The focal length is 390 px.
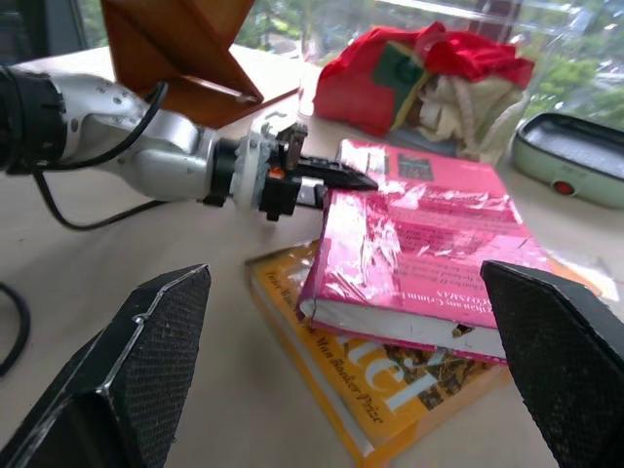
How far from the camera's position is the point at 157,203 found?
0.36m

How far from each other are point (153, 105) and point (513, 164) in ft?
1.46

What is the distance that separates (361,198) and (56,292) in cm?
24.1

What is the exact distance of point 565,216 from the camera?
1.386 feet

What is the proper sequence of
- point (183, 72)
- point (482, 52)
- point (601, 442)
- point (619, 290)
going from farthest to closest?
point (183, 72), point (482, 52), point (619, 290), point (601, 442)

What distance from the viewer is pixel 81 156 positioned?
25.5cm

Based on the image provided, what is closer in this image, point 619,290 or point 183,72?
point 619,290

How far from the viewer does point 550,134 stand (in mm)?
524

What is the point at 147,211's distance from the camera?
1.172ft

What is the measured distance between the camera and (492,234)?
289mm

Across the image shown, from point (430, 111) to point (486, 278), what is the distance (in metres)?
0.42

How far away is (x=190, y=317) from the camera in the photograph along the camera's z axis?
0.293 feet

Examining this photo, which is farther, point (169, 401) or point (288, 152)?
point (288, 152)

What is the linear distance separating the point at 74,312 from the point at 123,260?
55 millimetres

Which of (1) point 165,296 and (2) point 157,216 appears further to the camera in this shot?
(2) point 157,216

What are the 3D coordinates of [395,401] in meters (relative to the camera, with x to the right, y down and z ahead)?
(0.049, 0.093, 0.212)

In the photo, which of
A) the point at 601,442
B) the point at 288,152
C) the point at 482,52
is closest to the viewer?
the point at 601,442

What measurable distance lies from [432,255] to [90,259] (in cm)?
26.2

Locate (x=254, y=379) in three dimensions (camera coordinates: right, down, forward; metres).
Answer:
(-0.033, 0.092, 0.243)

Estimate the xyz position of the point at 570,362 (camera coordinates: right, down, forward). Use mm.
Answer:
(46, 23, 67)

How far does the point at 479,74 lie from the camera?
44.8 centimetres

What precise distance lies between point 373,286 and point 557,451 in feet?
0.54

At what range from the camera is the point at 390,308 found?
0.22 m
